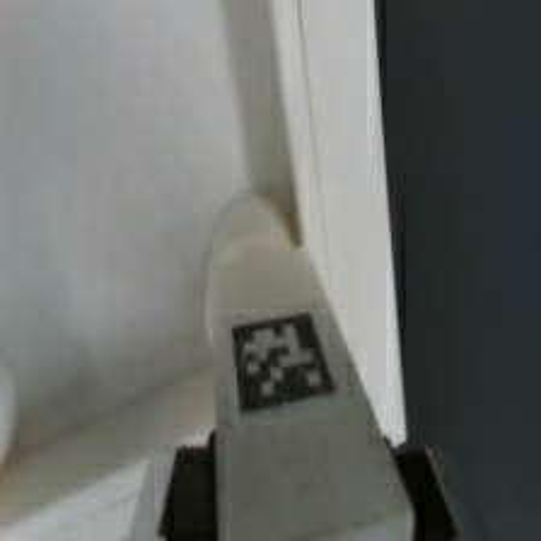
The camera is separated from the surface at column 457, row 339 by 0.17 meters.
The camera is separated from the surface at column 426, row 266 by 0.16 meters.
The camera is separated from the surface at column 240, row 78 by 0.14 meters.
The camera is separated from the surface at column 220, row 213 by 0.15 meters.
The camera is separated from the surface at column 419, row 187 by 0.15 meters.
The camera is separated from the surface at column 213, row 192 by 0.15 meters.
